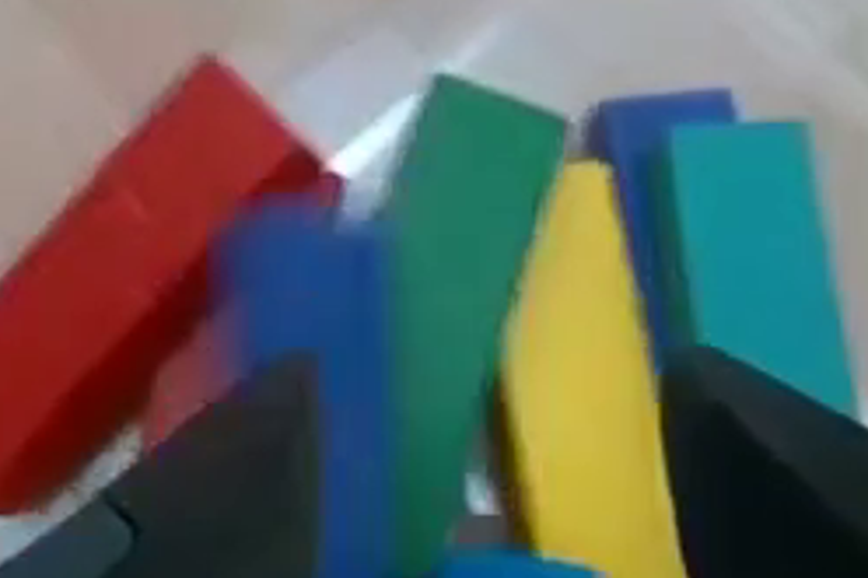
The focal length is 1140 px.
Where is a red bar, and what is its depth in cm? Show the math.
Position in the image: (99, 278)
Opposite edges: (38, 236), (169, 353)
Size in the image = √((169 - 38)² + (353 - 236)²) = 176 px
Real size ≈ 2.7 cm
Distance = focal length × real size / size in the image = 1140 × 2.7 / 176 = 17.5 cm
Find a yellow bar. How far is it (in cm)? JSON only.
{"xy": [582, 387], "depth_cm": 18.4}
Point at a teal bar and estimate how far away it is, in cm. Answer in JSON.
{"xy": [743, 267], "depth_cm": 18.4}
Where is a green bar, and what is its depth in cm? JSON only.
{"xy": [463, 246], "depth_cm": 17.8}
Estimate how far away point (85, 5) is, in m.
0.216
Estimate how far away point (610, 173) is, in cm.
19.5
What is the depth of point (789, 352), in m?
0.181
